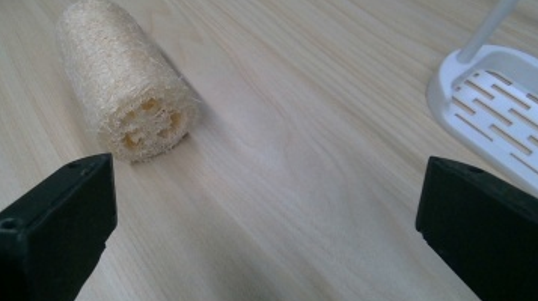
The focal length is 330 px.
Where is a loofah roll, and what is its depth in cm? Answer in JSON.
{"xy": [136, 98], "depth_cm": 13.5}
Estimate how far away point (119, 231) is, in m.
0.15
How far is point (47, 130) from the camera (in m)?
0.18
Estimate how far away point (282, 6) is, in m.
0.23
